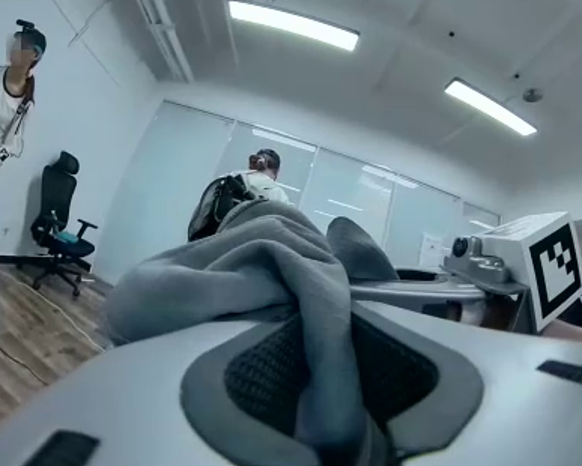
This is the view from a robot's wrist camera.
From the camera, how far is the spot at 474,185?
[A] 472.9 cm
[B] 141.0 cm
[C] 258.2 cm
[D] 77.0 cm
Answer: C
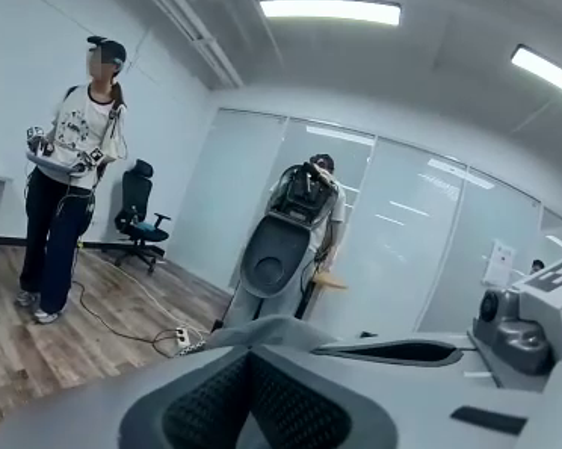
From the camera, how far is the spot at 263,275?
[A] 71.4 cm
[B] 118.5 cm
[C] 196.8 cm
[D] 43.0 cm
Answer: B
